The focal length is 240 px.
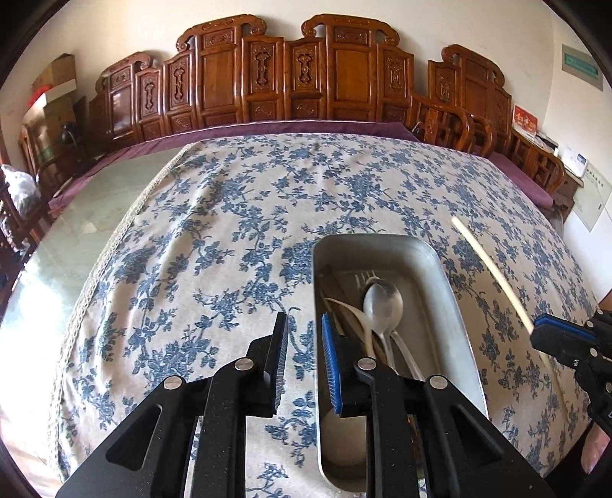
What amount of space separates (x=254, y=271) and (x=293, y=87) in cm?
115.0

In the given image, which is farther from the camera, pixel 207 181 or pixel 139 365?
pixel 207 181

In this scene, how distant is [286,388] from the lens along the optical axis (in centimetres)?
17.5

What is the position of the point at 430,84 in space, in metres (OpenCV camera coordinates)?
(0.709, -0.997, 0.910)

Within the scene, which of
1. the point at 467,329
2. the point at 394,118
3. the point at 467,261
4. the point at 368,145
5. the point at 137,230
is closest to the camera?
the point at 467,329

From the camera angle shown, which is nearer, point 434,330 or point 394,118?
point 434,330

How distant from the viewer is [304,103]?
3.356 feet

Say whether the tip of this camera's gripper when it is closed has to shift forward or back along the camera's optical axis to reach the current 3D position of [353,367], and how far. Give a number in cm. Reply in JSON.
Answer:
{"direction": "back", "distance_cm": 5.1}

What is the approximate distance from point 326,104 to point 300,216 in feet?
3.378

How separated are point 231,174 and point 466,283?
1.405 ft

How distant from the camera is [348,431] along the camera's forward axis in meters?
0.137

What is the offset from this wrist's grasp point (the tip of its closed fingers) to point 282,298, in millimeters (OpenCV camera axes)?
(-23, 3, 105)

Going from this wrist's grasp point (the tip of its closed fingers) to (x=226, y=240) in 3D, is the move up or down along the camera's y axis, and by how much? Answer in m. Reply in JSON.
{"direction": "up", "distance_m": 0.061}

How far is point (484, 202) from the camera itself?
14.98 inches

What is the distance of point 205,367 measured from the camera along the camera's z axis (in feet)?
0.604

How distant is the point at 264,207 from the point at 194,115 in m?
1.148

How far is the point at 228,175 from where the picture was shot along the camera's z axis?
1.352 feet

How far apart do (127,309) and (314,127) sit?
1.026 metres

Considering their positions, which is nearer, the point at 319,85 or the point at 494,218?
the point at 494,218

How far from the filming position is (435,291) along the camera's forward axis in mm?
201

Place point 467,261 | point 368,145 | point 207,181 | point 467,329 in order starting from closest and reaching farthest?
point 467,329 < point 467,261 < point 207,181 < point 368,145

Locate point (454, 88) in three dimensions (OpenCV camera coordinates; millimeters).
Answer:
(874, -1011, 889)

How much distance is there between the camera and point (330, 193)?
0.362 m

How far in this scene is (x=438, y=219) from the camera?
0.330 m

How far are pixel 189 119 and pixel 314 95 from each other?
0.704 meters

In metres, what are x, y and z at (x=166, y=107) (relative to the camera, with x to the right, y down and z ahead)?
(-0.808, -0.887, 0.969)

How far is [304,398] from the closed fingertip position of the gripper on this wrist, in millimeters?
87
